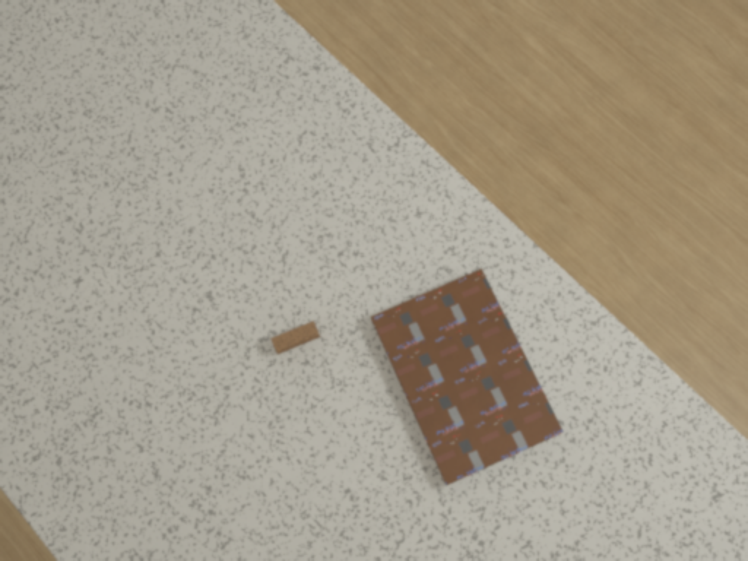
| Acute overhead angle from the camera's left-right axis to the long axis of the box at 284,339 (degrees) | 23 |
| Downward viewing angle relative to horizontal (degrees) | 73 |
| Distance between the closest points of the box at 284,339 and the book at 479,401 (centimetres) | 7 |
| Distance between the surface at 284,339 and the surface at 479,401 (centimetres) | 25 |
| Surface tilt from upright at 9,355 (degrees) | 90 |
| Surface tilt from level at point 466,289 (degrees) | 0 |
